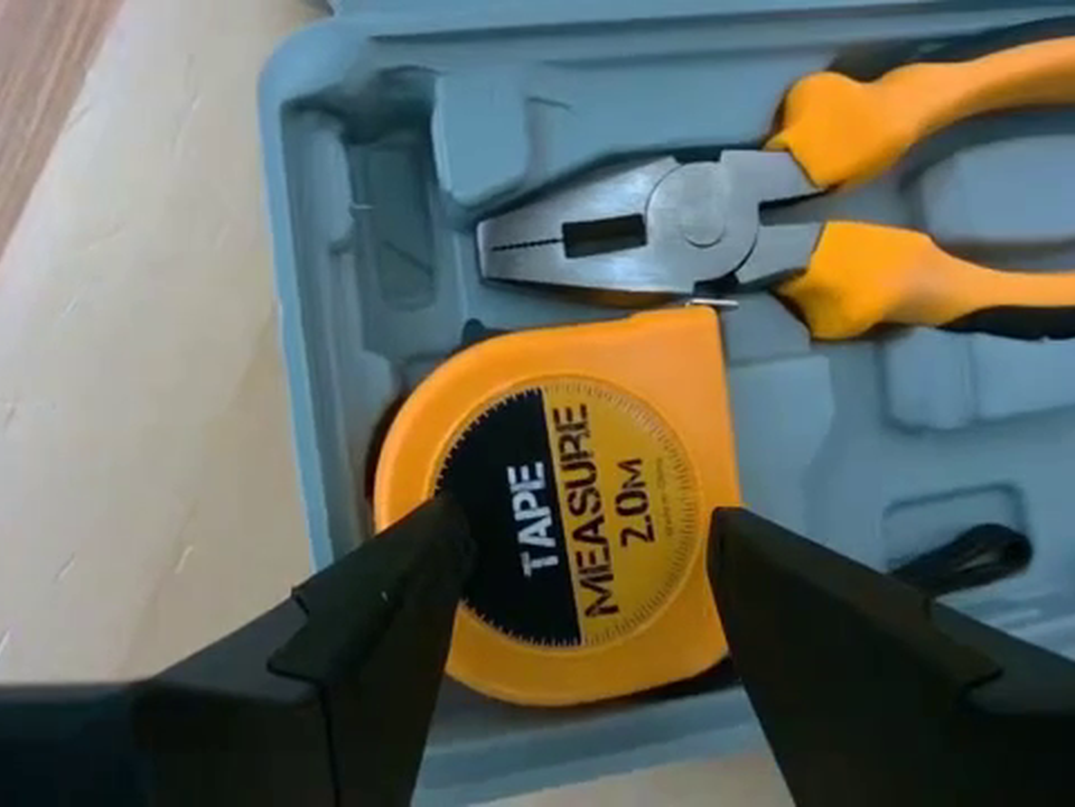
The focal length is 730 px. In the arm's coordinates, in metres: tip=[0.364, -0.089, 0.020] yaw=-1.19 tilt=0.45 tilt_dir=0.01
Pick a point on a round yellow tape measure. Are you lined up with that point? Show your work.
Round yellow tape measure: at (558, 505)
Spot straight below the gripper: (597, 536)
Error right in the picture ~ -0.006 m
Error up in the picture ~ 0.006 m
Picture right, in the arm's axes = (cos(yaw), sin(yaw)) = (cos(-1.19), sin(-1.19)) = (0.372, -0.928)
Picture up, in the arm's axes = (-sin(yaw), cos(yaw)) = (0.928, 0.372)
Move = error right * picture right + error up * picture up = -0.006 * (0.372, -0.928) + 0.006 * (0.928, 0.372) = (0.003, 0.008) m
Target = tip + move = (0.364, -0.089) + (0.003, 0.008) = (0.367, -0.081) m
Length of the move = sqrt(0.003**2 + 0.008**2) = 0.009 m
Lined up (within 0.02 m)? 0.009 < 0.02, so yes
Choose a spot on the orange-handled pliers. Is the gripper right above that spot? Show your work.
Orange-handled pliers: at (870, 274)
Spot straight below the gripper: (597, 536)
Error right in the picture ~ 0.047 m
Error up in the picture ~ 0.043 m
Picture right, in the arm's axes = (cos(yaw), sin(yaw)) = (cos(-1.19), sin(-1.19)) = (0.372, -0.928)
Picture up, in the arm's axes = (-sin(yaw), cos(yaw)) = (0.928, 0.372)
Move = error right * picture right + error up * picture up = 0.047 * (0.372, -0.928) + 0.043 * (0.928, 0.372) = (0.057, -0.028) m
Target = tip + move = (0.364, -0.089) + (0.057, -0.028) = (0.421, -0.117) m
Length of the move = sqrt(0.057**2 + (-0.028)**2) = 0.064 m
Lined up (within 0.02 m)? 0.064 >= 0.02, so no
